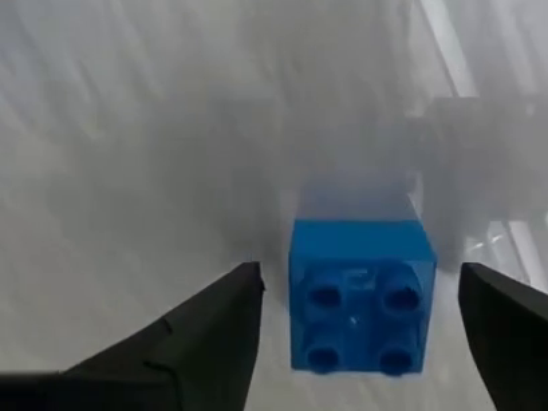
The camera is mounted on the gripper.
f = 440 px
Input: If you measured from the camera, how much farther would point (58,232) be than point (118,18) (m)? Leave out the unit.
Output: 0.023
Input: Tell me the distance from the viewpoint to point (251,147). (Unit: m) Leave out the unit.
Output: 0.108
Input: The blue block seen at (359,295) is how far from the camera (m)? Leave out the unit.
Output: 0.095
Input: Nearer to camera: point (19,102), or point (202,293)?
Output: point (202,293)
Input: Not the pixel distance, the real one: how far is the blue block seen at (359,295) from point (19,102) (m)? Leave out the unit.
Output: 0.093
Input: If I'm looking through this camera, how far away is point (225,10) (m)? Leave out the unit.
Output: 0.098
Input: distance camera point (342,330)
(Unit: m) Leave out the unit.
Output: 0.098
Input: Please compute the straight-line distance between point (58,232) and point (118,18). (Unit: m) Leave out the unit.
Output: 0.059
